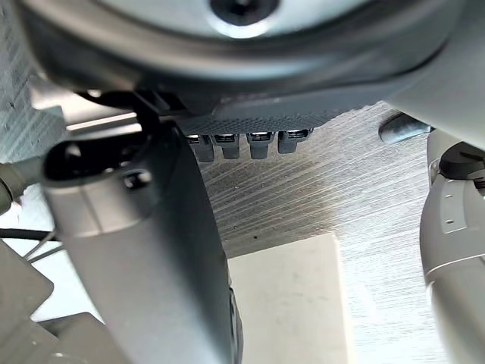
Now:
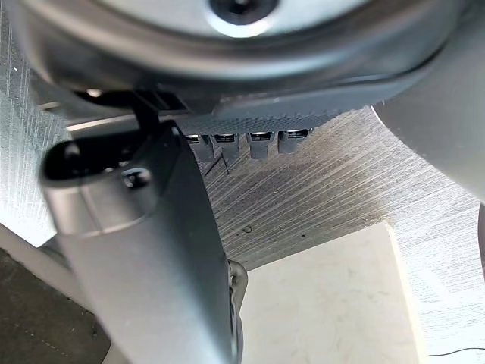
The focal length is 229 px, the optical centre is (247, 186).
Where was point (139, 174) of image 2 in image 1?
on the gripper
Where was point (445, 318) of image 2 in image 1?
[370, 333]
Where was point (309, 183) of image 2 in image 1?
[271, 183]
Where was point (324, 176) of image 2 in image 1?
[286, 178]
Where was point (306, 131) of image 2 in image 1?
on the gripper
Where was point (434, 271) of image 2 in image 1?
[367, 287]
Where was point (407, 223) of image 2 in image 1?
[352, 237]
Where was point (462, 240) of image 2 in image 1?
[396, 259]
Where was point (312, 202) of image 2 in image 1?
[270, 203]
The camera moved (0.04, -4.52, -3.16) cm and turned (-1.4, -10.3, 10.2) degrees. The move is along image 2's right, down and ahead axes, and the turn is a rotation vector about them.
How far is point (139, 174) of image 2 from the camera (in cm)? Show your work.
In image 1: it moves with the camera, so can't triangulate
Estimated depth ≈ 4.9 cm
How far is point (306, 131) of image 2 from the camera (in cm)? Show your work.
In image 1: it moves with the camera, so can't triangulate
Estimated depth ≈ 9.5 cm
